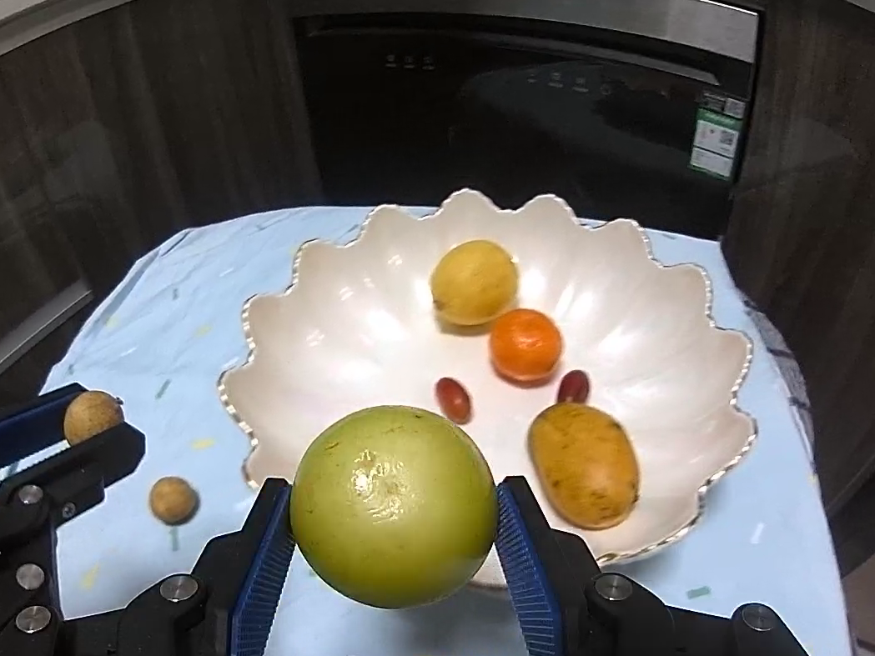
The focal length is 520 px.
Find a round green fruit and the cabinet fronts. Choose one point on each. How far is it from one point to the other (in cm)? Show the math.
Round green fruit: pixel (394, 518), depth ≈ 9.3 cm
Cabinet fronts: pixel (69, 145), depth ≈ 47.5 cm
Difference across the image ≈ 46.8 cm
Depth difference = 47.5 - 9.3 = 38.2 cm
Straight-line distance = √(difference across the image² + depth difference²) = √(46.8² + 38.2²) = 60.4 cm
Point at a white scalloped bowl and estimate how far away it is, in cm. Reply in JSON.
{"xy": [302, 313], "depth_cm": 31.8}
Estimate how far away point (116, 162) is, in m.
0.536
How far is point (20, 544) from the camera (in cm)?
9.2
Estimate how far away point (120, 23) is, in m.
0.449
